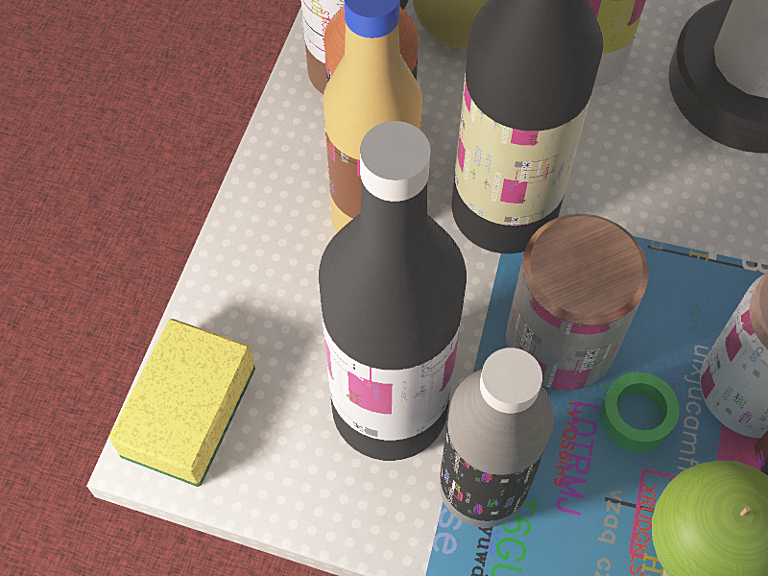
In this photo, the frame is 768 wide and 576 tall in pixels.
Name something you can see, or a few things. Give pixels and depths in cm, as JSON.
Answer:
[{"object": "can", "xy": [576, 298], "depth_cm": 67.7}, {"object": "sponge", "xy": [183, 402], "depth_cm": 72.8}]

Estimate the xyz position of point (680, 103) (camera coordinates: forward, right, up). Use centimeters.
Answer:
(86.3, 21.8, 13.6)

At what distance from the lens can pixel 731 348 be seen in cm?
69.8

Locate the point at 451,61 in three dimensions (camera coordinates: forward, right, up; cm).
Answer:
(89.2, 5.2, 17.2)

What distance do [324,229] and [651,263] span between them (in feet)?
0.750

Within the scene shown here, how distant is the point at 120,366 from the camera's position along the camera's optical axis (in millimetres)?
1657

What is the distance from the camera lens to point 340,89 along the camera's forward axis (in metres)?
0.682

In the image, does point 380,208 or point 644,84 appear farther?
point 644,84

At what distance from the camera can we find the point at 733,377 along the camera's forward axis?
706 millimetres

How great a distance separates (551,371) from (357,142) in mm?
190

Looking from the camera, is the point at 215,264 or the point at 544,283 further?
the point at 215,264

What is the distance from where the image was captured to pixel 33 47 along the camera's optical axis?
6.261 feet

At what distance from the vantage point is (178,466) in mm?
712

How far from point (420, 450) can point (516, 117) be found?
0.728 ft

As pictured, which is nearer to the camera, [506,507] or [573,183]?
[506,507]

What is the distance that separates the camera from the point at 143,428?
2.364ft

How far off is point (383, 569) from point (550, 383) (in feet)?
0.525

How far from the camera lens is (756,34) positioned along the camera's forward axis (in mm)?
788
